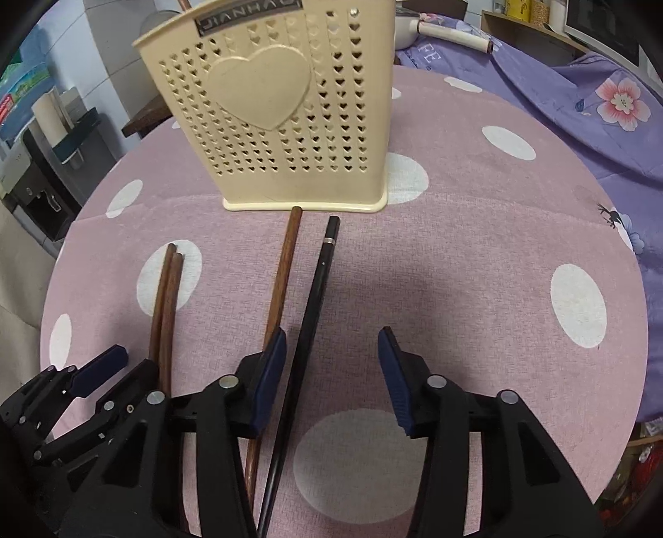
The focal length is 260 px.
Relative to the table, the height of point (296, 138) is 6 cm.
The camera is 13 cm above the table.
